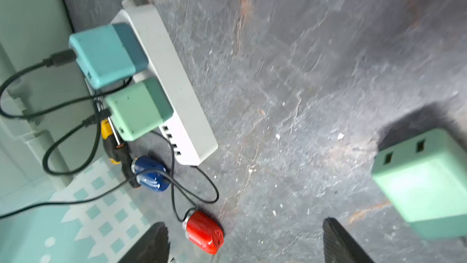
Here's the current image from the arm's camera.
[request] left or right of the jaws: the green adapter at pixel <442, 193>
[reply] right
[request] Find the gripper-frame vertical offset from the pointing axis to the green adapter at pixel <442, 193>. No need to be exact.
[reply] 5 mm up
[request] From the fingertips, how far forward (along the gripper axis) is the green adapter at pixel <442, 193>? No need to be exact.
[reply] approximately 22 mm
